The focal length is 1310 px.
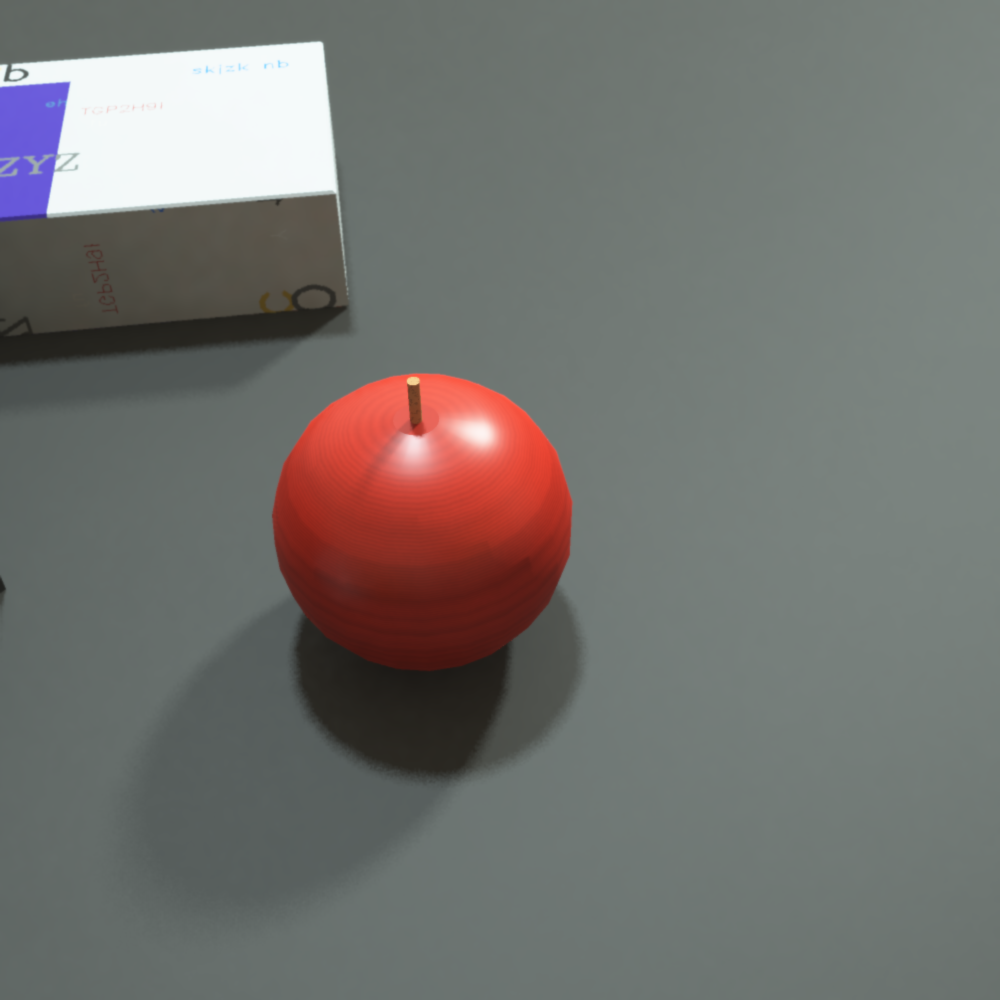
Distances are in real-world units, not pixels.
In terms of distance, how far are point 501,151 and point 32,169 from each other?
154 mm

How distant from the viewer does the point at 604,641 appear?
0.979 ft

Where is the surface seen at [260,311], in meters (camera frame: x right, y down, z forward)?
(-0.070, -0.055, 0.382)

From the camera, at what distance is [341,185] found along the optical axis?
43.0 cm

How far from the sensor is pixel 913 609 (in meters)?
0.304

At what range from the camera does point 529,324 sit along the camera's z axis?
379mm

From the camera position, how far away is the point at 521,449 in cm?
26.6

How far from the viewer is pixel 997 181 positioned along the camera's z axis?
429 millimetres

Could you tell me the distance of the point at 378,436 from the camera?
0.261 m

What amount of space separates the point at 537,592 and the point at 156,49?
1.071 feet

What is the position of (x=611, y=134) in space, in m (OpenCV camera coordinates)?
(0.038, -0.125, 0.451)

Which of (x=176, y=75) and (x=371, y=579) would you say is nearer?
(x=371, y=579)

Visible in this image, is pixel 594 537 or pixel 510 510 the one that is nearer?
pixel 510 510

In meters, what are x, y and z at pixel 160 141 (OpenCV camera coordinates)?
(-0.097, -0.102, 0.376)

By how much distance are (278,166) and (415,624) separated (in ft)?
0.541

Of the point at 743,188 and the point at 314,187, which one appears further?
the point at 743,188

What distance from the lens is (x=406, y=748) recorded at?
0.915 feet

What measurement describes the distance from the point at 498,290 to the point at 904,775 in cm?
18.7

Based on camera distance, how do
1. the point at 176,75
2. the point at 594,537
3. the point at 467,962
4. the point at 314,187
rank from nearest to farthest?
the point at 467,962, the point at 594,537, the point at 314,187, the point at 176,75

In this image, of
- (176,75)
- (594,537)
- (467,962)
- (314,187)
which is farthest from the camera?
(176,75)

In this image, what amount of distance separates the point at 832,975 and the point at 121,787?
146 mm

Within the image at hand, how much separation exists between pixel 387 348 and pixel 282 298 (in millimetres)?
35

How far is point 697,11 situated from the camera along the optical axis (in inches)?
20.25
